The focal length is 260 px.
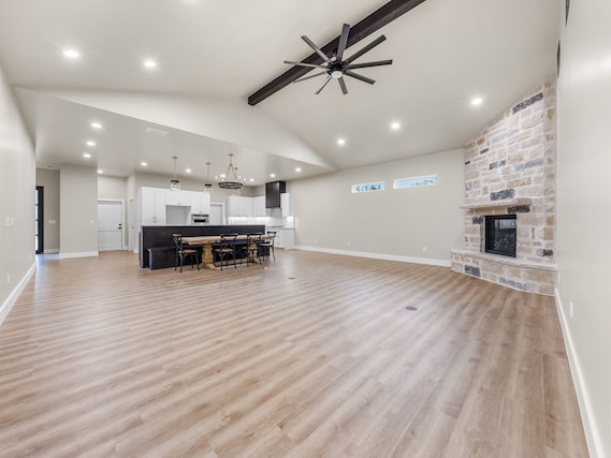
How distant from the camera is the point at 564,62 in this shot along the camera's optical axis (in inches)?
116

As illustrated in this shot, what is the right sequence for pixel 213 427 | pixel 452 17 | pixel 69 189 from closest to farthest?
1. pixel 213 427
2. pixel 452 17
3. pixel 69 189

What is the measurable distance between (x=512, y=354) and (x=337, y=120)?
548 cm

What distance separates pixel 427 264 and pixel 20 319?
7525 mm

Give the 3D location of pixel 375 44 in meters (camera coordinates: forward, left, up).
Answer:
(3.20, -0.85, 2.26)

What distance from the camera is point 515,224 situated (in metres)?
5.02

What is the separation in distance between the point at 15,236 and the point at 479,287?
7.29 metres

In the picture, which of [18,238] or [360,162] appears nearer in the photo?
[18,238]

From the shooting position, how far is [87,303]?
3477 mm

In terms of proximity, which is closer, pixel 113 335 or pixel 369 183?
pixel 113 335

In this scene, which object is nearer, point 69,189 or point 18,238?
point 18,238

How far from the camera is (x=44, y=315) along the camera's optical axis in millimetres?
2996

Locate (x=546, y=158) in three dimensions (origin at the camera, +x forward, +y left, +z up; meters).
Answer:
(4.34, -3.91, 1.16)

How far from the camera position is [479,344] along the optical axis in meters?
2.47

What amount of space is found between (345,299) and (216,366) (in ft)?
7.17

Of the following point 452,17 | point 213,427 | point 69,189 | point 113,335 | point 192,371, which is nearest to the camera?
point 213,427

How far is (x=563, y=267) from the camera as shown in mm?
3013

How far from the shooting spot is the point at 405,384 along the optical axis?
73.1 inches

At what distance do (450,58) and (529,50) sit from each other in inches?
39.9

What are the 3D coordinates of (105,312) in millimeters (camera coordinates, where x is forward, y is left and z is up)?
(3121, 2436, -1017)

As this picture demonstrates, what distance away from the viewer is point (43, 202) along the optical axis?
322 inches

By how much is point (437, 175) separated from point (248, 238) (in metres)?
5.12

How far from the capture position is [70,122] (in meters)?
4.64
